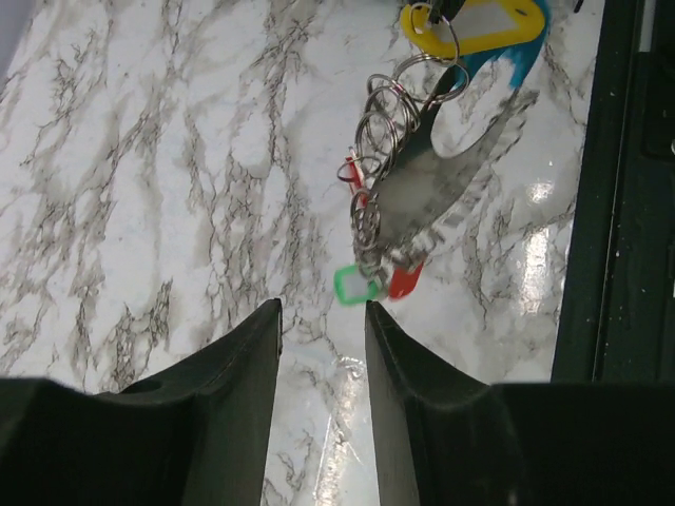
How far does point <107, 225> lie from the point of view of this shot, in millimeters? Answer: about 462mm
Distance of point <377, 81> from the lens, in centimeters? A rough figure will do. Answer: about 44cm
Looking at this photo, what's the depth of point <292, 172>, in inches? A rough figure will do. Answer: about 17in
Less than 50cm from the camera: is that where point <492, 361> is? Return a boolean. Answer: true
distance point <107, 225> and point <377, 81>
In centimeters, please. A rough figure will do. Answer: about 34cm
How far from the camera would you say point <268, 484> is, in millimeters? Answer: about 373mm
